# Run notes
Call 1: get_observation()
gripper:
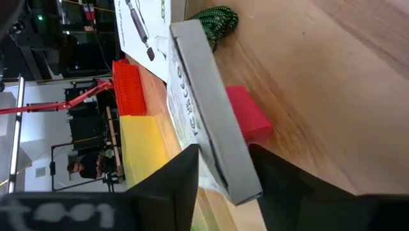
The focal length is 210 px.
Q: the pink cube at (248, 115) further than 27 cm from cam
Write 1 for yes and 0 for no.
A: 0
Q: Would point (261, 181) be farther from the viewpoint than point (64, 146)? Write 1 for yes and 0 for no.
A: 0
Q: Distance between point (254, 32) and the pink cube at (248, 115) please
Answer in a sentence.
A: From point (254, 32) to the pink cube at (248, 115) it is 6 cm.
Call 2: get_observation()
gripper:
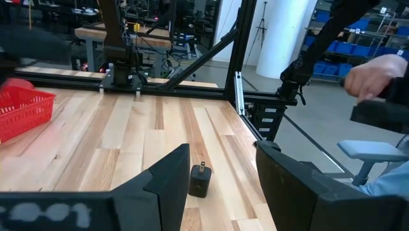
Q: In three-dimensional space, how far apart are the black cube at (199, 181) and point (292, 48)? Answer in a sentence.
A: Going straight from the black cube at (199, 181) to point (292, 48) covers 424 cm.
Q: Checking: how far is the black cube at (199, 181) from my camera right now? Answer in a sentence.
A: The black cube at (199, 181) is at a depth of 32 cm.
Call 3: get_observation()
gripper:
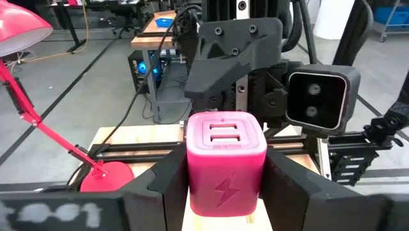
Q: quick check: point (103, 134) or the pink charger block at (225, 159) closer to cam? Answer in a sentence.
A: Looking at point (103, 134) and the pink charger block at (225, 159), what sits nearer the lens is the pink charger block at (225, 159).
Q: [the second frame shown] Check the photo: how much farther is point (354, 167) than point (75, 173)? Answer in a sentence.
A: The depth of point (354, 167) exceeds that of point (75, 173) by 167 cm.
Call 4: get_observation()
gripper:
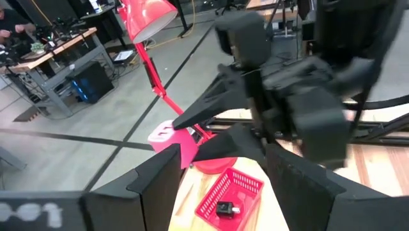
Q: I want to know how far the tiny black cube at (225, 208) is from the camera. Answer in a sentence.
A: From the look of it, the tiny black cube at (225, 208) is 50 cm from the camera.
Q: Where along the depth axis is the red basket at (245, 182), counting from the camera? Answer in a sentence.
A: The depth at the red basket at (245, 182) is 54 cm.
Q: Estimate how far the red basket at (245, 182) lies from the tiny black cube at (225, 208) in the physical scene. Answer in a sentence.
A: The estimated distance from the red basket at (245, 182) to the tiny black cube at (225, 208) is 9 cm.
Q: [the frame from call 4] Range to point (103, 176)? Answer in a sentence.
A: The camera is separated from point (103, 176) by 201 cm.
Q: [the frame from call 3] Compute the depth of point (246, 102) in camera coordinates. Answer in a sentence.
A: Along the camera's viewing axis, point (246, 102) is 17 cm out.
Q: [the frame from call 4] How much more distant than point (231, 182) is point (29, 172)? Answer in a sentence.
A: The depth of point (29, 172) exceeds that of point (231, 182) by 178 cm.
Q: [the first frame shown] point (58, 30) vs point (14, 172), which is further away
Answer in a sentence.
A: As for point (58, 30) and point (14, 172), the farther away is point (14, 172).
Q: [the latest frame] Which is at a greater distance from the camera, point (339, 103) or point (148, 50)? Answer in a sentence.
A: Of point (339, 103) and point (148, 50), the camera is farther from point (148, 50).
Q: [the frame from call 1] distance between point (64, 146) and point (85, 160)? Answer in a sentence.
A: The distance from point (64, 146) to point (85, 160) is 64 cm.
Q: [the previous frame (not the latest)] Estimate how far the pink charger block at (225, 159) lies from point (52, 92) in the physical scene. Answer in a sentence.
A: A string stretched from point (52, 92) to the pink charger block at (225, 159) would measure 344 cm.
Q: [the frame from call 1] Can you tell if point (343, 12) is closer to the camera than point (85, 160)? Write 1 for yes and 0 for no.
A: 1
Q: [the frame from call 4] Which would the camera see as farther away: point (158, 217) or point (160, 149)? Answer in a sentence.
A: Of point (158, 217) and point (160, 149), the one with the larger depth is point (160, 149).
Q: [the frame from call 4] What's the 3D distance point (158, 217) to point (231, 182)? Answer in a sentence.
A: The estimated distance from point (231, 182) to point (158, 217) is 53 cm.
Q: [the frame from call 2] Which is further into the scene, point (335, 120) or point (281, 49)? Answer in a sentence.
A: Between point (335, 120) and point (281, 49), the more distant from the lens is point (281, 49).
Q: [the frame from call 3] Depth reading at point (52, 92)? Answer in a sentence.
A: The distance from the camera to point (52, 92) is 279 cm.
